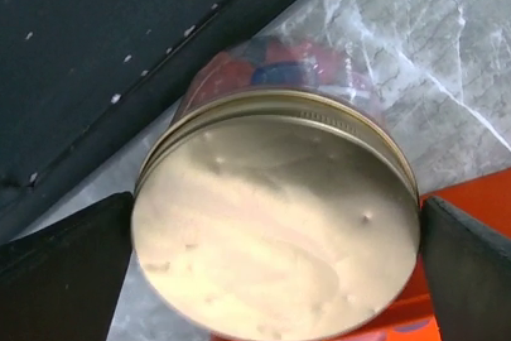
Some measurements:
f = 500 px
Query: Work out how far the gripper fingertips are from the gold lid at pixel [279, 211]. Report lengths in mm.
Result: about 21mm
